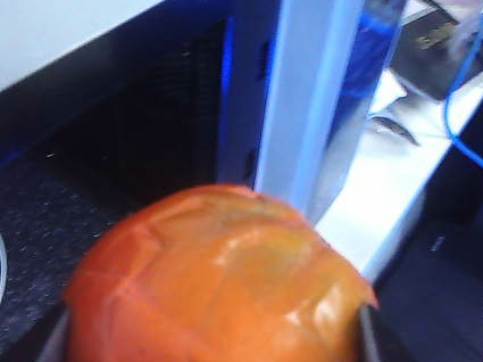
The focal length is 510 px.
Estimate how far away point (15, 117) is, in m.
0.130
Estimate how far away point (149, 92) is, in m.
0.275
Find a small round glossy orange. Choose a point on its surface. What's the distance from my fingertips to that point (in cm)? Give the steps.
Where the fingertips would meet: pixel (213, 313), depth ≈ 9.5 cm
Small round glossy orange: pixel (215, 287), depth ≈ 9.4 cm
Ahead = object depth - fingertip depth = 9.4 - 9.5 = -0.1 cm
Right of the fingertips ≈ 0.0 cm
Down from the fingertips ≈ -0.5 cm
Distance = √(ahead² + right² + down²) = √((-0.1)² + 0.0² + (-0.5)²) = 0.5 cm
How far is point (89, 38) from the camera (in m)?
0.140
